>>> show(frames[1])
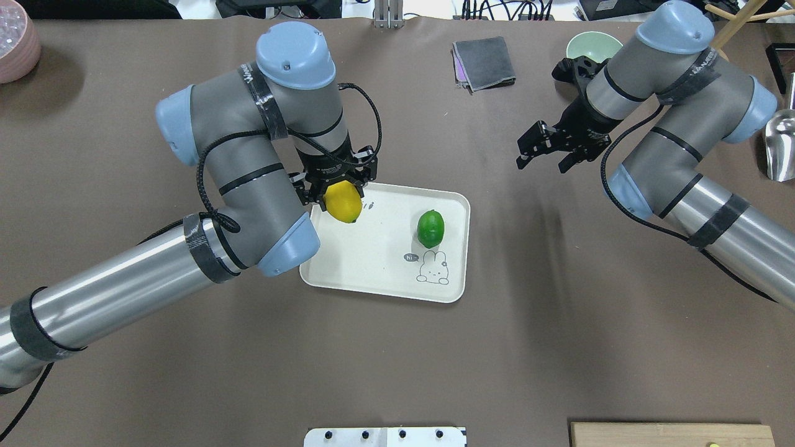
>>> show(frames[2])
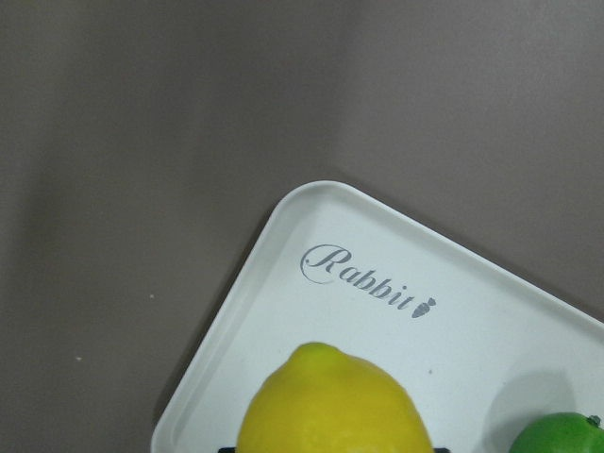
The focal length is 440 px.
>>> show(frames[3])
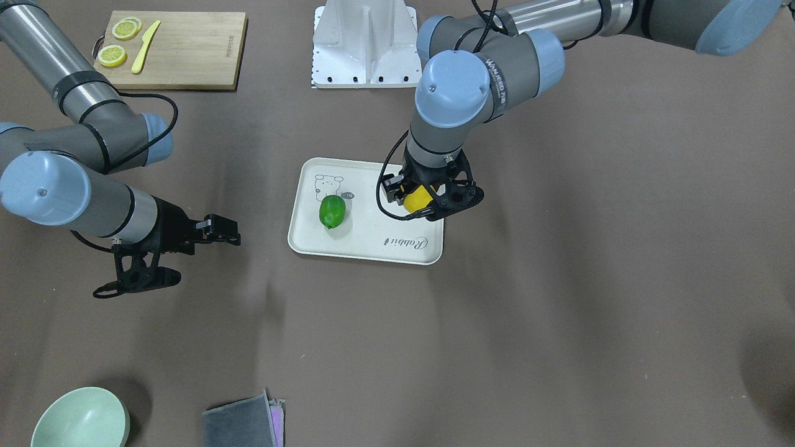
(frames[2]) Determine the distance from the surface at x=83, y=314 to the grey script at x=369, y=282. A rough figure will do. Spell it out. eighteen centimetres
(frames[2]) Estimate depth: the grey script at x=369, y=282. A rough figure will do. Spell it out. twenty-eight centimetres
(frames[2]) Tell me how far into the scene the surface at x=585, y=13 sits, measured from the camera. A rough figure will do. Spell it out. twenty-six centimetres
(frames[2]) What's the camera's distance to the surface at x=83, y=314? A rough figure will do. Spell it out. twenty-eight centimetres
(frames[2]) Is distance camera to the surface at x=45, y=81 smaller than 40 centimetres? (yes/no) yes
